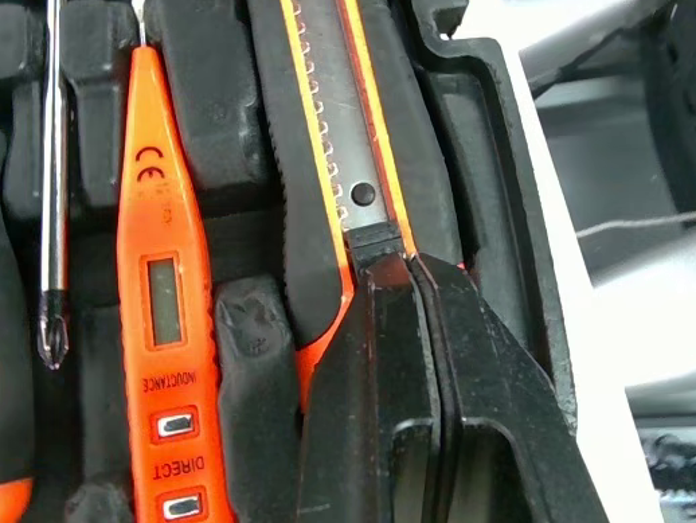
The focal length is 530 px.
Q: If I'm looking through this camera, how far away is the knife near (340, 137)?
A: The knife near (340, 137) sits about 11.2 centimeters away.
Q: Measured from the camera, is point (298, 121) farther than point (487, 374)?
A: yes
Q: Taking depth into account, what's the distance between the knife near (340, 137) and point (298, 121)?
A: roughly 0.9 centimeters
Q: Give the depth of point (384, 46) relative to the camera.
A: Its depth is about 11.6 centimeters.
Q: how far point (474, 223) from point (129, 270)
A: About 7.0 centimeters, straight-line.
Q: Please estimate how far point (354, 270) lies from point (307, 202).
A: About 1.7 centimeters.
